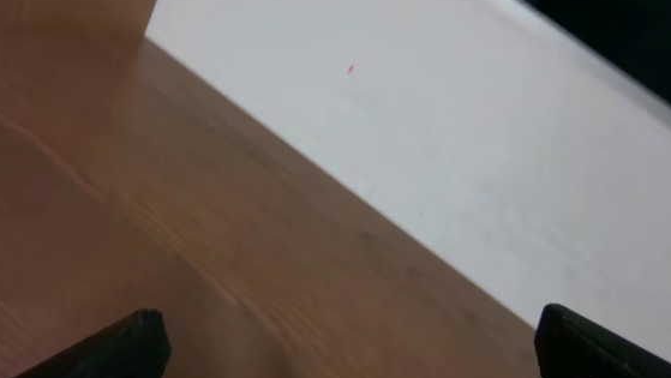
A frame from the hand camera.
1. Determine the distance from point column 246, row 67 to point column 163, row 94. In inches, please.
Straight line: 6.1 in.
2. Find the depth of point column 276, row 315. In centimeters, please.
Roughly 38.7 cm from the viewpoint.
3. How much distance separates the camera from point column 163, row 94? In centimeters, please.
I'd say 60.2 cm.
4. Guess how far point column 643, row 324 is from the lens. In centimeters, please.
59.1 cm.
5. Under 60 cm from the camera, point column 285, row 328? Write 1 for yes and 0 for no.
1
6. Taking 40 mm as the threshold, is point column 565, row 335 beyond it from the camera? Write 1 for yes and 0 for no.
1
